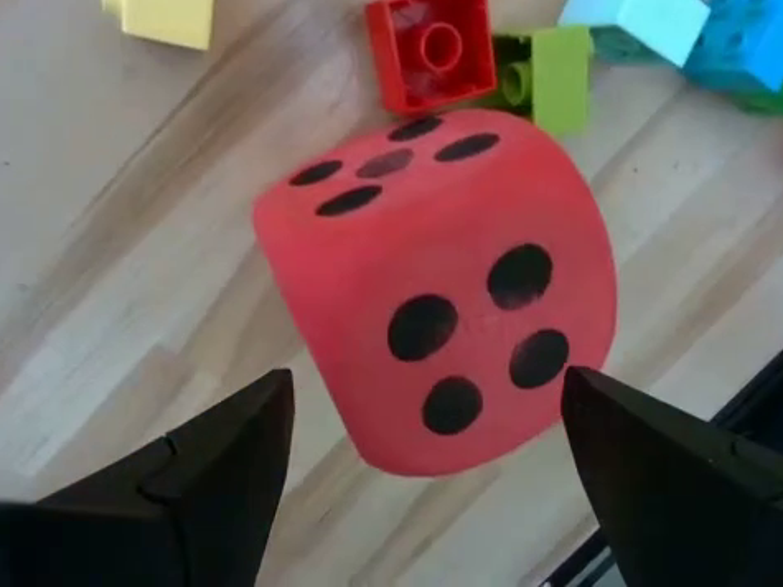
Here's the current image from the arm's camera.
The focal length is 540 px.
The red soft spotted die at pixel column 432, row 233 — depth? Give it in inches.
4.3 in.

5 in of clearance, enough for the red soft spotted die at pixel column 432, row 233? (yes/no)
Yes.

